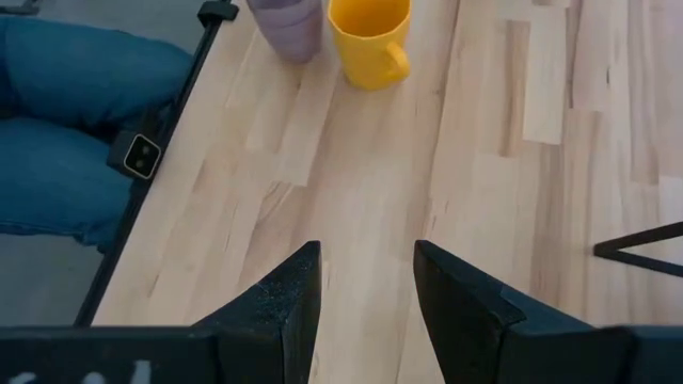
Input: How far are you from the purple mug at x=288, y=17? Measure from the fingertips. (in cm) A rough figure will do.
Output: 36 cm
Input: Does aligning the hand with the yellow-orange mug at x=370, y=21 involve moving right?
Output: yep
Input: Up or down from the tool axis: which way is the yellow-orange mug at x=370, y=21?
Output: up
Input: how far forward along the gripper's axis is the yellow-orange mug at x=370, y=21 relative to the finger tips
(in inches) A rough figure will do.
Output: 15 in
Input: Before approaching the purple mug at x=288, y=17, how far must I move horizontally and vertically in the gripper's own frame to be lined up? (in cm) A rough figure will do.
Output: left 7 cm, up 11 cm
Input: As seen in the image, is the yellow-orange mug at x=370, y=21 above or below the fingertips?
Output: above
